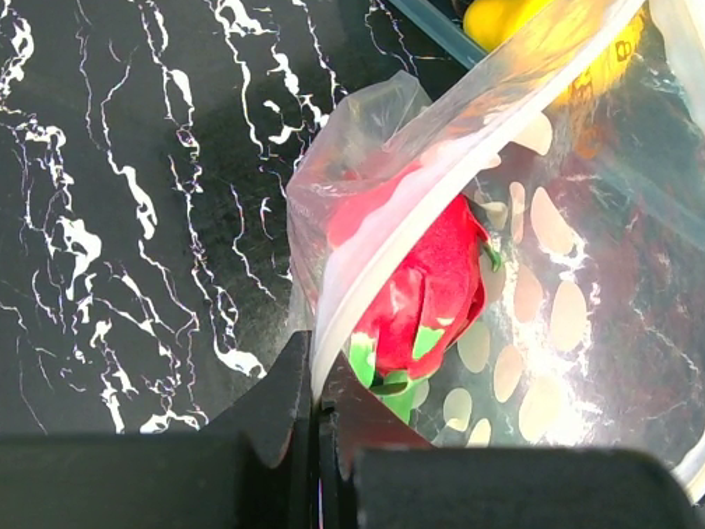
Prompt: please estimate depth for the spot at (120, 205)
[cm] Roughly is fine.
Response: Its depth is about 37cm.

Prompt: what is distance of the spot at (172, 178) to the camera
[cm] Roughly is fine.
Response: Looks like 36cm.

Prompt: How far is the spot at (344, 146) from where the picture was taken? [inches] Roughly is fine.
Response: Maybe 13in.

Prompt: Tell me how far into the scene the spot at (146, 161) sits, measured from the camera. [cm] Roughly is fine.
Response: Roughly 37cm from the viewpoint.

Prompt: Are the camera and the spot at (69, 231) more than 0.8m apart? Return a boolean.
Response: False

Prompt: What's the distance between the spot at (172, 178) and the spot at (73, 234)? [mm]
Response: Approximately 84mm.

